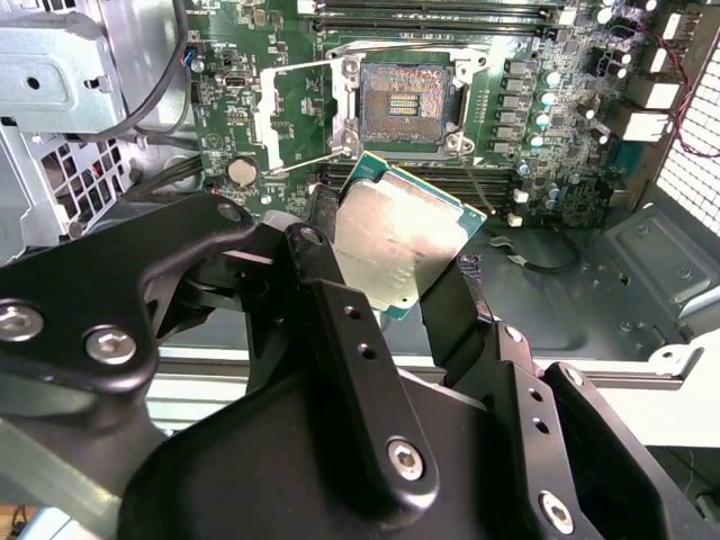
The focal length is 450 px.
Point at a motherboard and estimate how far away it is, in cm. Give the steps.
Location: (523, 107)
Edges: (195, 113), (669, 113)
Apparent size = 669 - 195 = 474 px
True size ≈ 30.3 cm
Depth = focal length · true size / apparent size = 450 · 30.3 / 474 = 28.8 cm
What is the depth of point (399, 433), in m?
0.07
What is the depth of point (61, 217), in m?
0.26
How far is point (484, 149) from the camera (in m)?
0.31
